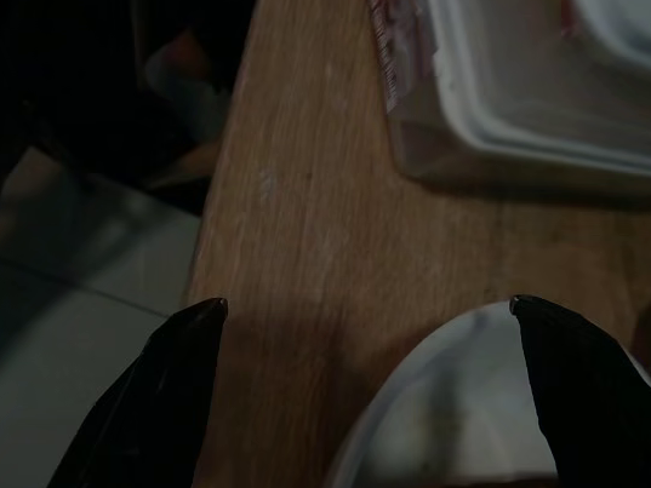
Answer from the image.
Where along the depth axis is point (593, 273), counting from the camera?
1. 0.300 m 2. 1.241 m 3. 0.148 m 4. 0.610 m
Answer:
1
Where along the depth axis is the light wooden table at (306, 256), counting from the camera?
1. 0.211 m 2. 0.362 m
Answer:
1
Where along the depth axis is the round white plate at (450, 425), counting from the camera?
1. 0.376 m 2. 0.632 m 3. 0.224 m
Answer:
3
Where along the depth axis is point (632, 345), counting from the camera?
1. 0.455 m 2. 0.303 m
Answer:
2
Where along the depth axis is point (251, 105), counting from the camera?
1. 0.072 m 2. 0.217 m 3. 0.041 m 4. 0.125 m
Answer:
2
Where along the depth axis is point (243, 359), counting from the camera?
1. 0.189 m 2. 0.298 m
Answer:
1
